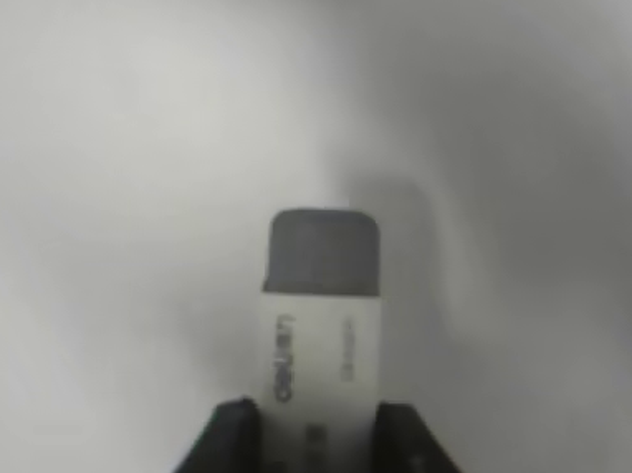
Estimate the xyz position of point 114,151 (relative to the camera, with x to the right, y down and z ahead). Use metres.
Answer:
(-0.041, -0.017, 0.164)

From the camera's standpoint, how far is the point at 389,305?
16.0 cm

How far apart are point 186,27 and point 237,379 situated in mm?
71

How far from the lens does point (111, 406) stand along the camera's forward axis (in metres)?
0.172

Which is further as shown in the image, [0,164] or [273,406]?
[0,164]

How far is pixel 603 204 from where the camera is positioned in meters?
0.152

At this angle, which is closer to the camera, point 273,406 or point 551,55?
point 273,406

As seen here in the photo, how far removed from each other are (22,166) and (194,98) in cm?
3.9

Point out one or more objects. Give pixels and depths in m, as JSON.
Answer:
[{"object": "eraser", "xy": [321, 374], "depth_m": 0.112}]

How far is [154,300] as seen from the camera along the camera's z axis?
16.7cm

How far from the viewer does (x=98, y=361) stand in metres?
0.171

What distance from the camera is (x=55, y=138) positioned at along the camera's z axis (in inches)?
6.51

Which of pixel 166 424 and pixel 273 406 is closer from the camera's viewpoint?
pixel 273 406

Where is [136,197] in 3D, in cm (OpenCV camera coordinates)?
(-3.6, -0.8, 16.5)

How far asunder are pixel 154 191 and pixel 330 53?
4.4cm

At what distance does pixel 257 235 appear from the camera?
0.532 feet

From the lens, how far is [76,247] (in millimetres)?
168

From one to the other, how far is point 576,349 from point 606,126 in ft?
0.138
